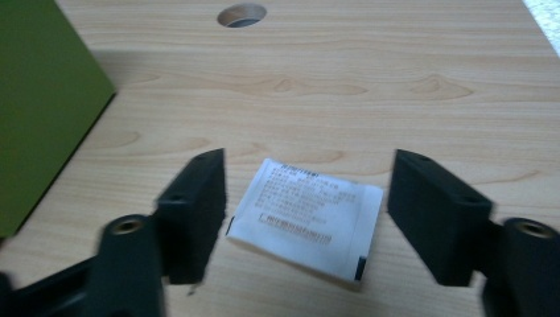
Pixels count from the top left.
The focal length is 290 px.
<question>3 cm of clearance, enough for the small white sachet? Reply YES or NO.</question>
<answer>NO.</answer>
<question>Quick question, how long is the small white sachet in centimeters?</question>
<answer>6.5 cm.</answer>
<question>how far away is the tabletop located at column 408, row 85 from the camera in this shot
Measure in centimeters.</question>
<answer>19.4 cm.</answer>
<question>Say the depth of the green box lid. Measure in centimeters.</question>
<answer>16.2 cm.</answer>
